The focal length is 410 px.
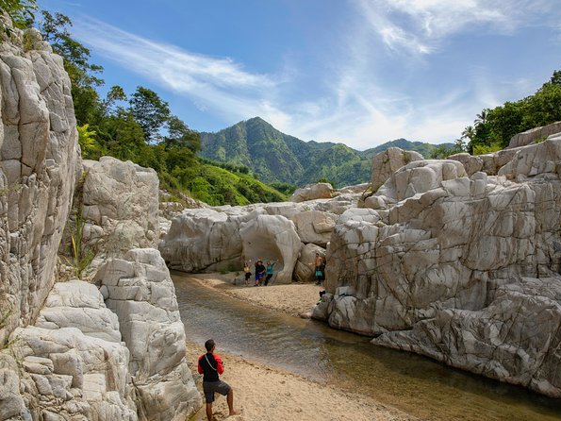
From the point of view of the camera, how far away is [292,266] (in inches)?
1012

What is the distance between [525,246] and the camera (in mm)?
15095

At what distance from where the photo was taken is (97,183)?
1130cm

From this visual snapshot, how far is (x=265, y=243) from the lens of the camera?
26.6 m

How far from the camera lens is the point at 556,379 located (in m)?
12.2

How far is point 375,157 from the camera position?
1355 inches

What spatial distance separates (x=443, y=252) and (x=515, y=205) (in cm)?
308

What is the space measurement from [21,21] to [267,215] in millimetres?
19719

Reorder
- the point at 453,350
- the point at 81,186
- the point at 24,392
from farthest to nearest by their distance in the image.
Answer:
the point at 453,350
the point at 81,186
the point at 24,392

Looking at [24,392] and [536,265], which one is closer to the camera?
[24,392]

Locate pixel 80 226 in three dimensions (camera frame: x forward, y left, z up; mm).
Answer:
(10566, 5280, -411)

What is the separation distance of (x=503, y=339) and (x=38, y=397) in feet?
43.5

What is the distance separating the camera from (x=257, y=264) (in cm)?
2511

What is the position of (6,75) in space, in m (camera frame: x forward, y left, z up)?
(5.96, 4.11, 2.03)

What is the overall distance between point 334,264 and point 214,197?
5358 cm

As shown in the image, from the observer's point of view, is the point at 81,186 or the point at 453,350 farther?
the point at 453,350

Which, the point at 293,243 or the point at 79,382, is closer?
the point at 79,382

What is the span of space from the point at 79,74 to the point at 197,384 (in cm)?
3201

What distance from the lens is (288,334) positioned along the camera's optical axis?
55.3 ft

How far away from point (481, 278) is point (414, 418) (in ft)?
22.1

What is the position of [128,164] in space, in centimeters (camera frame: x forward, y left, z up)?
(1269, 480, 144)

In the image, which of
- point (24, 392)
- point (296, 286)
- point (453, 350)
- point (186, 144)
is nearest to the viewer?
point (24, 392)

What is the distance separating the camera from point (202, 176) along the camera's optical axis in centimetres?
7736
